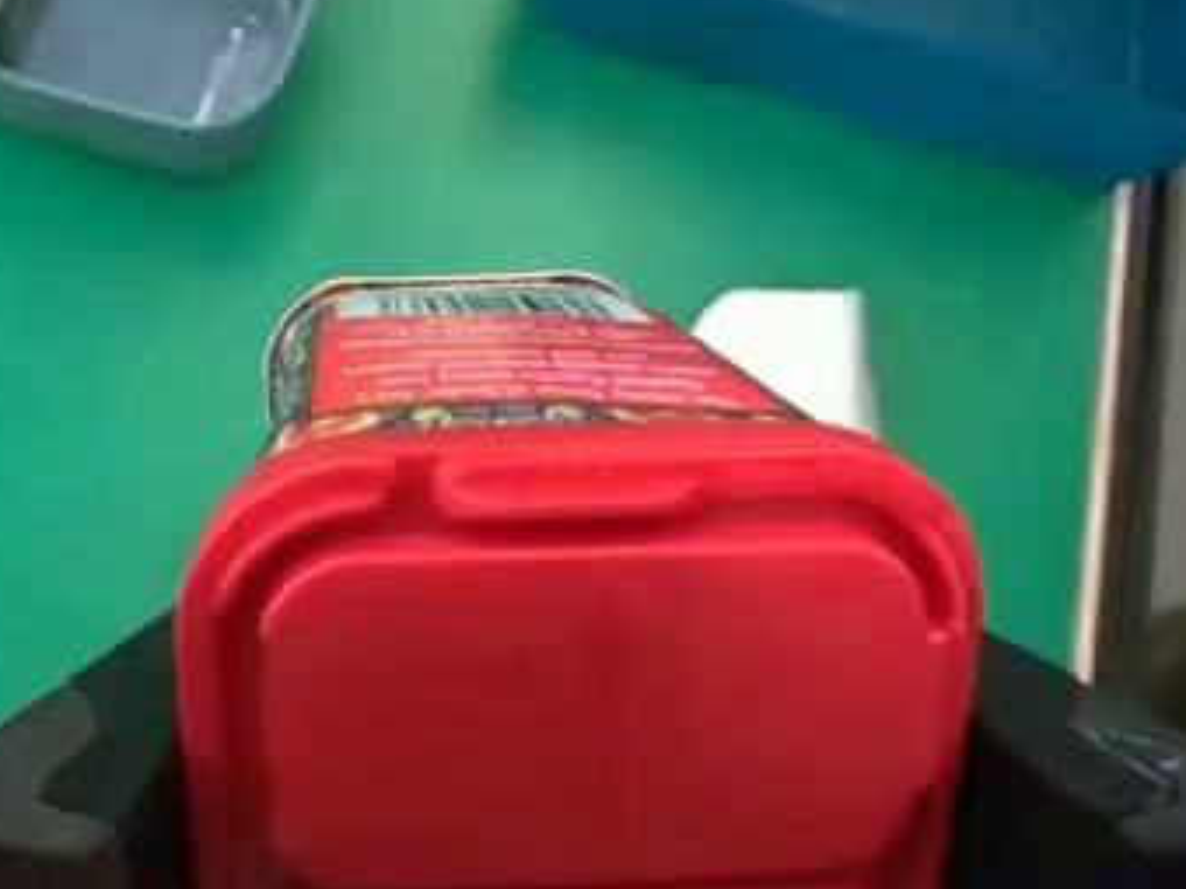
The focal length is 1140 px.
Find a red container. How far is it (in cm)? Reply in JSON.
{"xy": [582, 610], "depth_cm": 6.0}
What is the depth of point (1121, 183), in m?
0.433
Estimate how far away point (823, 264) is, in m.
0.410
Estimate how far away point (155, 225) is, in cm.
38.4
